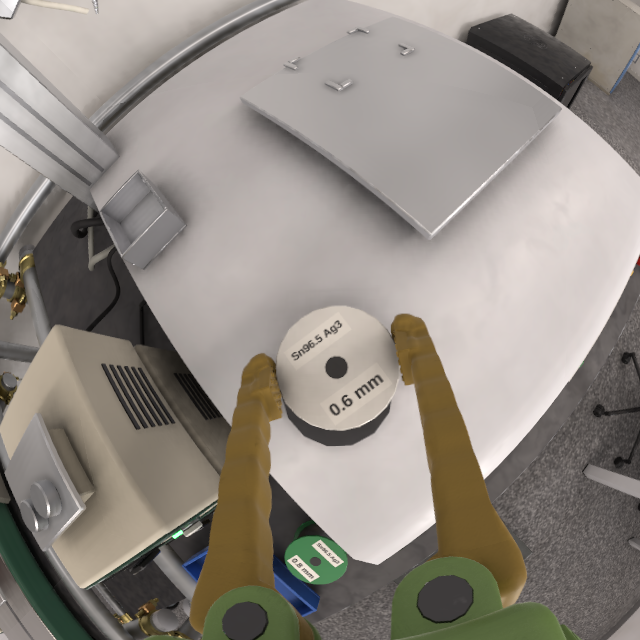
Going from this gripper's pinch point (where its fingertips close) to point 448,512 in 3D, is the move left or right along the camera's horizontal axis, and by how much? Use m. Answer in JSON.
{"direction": "right", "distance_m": 0.018}

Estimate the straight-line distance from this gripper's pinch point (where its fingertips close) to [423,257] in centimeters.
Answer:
11.3

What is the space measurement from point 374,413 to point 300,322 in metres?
0.062

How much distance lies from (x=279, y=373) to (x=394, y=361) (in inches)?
2.39

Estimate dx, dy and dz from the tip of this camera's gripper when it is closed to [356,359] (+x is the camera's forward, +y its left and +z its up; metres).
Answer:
(-0.012, -0.010, 0.000)

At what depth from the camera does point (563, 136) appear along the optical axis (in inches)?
8.98

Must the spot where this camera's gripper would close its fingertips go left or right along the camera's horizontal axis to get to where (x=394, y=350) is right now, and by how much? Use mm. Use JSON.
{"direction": "right", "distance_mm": 30}

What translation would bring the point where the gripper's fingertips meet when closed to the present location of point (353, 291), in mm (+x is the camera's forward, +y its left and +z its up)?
(59, -16, 41)

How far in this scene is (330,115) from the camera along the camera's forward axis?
0.233 metres

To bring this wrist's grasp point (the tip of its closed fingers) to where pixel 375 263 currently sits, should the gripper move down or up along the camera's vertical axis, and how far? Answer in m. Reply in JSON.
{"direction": "up", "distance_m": 0.063}

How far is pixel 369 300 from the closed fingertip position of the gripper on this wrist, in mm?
71

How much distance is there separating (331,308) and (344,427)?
63 millimetres

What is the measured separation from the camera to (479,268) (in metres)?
0.219

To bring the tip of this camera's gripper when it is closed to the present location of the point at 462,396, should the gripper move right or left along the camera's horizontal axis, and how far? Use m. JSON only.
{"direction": "right", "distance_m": 0.094}

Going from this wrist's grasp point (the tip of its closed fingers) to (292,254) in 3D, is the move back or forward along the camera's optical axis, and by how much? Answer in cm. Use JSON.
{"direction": "forward", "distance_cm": 7.2}

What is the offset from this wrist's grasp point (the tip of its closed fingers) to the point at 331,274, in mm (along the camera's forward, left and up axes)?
(64, 0, 54)

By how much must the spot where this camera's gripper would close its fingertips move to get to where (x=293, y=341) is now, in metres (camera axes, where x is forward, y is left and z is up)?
(-0.005, 0.022, 0.008)

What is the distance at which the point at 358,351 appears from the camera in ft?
0.527

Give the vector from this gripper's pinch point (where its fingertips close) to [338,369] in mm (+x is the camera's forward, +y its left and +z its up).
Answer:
(-12, -1, -6)

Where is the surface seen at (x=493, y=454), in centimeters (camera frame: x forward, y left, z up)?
(20.0, -13.3, -10.3)
